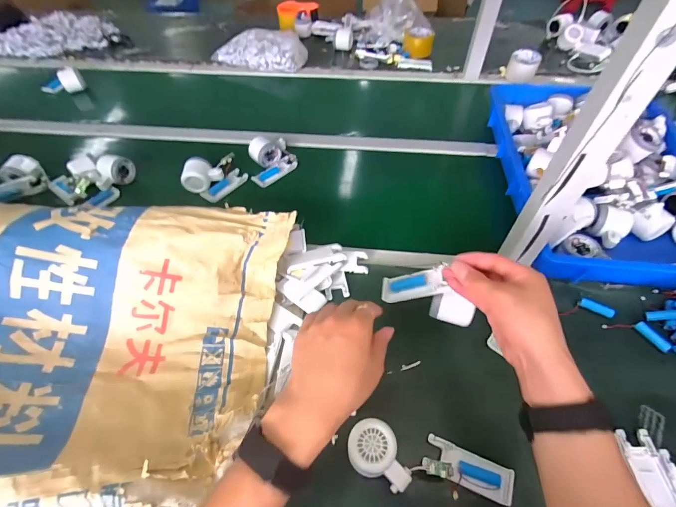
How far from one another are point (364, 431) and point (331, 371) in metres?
0.173

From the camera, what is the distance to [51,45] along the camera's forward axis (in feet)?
4.179

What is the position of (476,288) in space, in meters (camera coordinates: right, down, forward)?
(0.153, 0.039, 0.381)

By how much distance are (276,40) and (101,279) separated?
0.967 metres

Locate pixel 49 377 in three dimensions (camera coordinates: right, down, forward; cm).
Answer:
(-37.2, 15.9, 44.8)

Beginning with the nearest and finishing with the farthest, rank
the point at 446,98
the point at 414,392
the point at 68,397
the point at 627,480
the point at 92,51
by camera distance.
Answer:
1. the point at 627,480
2. the point at 68,397
3. the point at 414,392
4. the point at 446,98
5. the point at 92,51

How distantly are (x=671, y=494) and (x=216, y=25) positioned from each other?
174.3 cm

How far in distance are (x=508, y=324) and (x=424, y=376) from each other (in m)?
0.323

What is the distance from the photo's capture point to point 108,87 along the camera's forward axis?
60.67 inches

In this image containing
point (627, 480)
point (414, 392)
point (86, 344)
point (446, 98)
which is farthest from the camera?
point (446, 98)

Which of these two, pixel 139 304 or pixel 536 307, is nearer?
pixel 536 307

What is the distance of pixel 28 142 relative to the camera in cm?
99.9

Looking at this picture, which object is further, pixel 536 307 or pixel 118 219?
pixel 118 219

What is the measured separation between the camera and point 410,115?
3.620 feet

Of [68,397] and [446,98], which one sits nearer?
[68,397]

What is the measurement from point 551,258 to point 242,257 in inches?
19.11

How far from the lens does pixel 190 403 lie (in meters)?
0.464

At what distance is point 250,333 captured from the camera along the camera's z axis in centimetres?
53.2

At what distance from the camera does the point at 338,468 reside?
44.3 cm

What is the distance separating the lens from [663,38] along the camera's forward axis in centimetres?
30.4

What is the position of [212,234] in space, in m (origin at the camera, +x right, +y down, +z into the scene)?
(-0.182, -0.027, 0.502)

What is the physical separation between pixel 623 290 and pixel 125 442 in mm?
766

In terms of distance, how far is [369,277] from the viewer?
610mm
